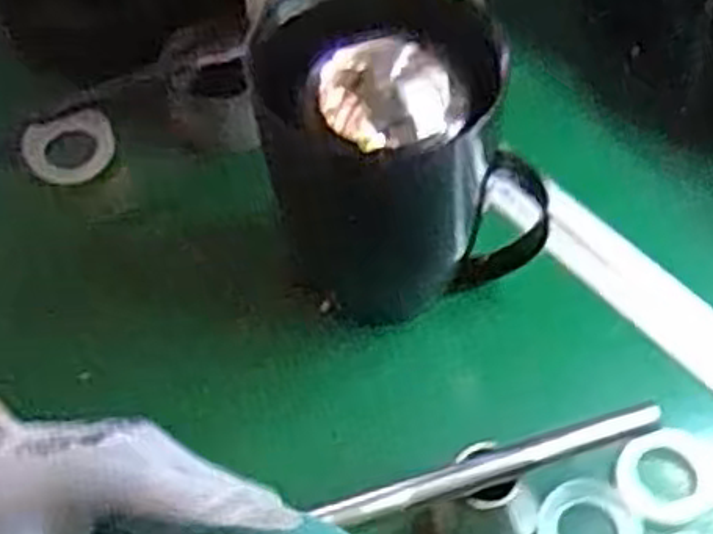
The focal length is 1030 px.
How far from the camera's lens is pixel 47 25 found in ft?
2.693

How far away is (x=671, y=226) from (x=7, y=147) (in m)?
0.498

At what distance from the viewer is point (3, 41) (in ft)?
2.620

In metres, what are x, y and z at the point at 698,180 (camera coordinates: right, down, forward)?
(0.267, -0.068, 0.787)

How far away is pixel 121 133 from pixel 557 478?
38.0 centimetres

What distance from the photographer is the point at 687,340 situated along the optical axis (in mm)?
650

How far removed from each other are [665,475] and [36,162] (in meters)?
0.486

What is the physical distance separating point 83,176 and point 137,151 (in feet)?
0.159

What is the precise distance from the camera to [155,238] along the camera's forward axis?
76.7 centimetres

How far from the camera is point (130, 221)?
77.0cm

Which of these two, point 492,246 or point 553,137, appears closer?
point 492,246

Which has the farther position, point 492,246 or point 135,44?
point 135,44

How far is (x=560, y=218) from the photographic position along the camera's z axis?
2.235 feet

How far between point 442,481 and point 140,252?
1.108ft

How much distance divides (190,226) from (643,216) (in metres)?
0.353

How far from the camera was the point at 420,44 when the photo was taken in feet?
1.829

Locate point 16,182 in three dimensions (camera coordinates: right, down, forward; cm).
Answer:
(-23.6, -5.6, 78.3)

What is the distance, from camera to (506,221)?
68.2 cm

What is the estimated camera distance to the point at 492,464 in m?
0.529

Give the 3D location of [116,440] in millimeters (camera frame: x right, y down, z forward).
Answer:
(-81, 60, 360)
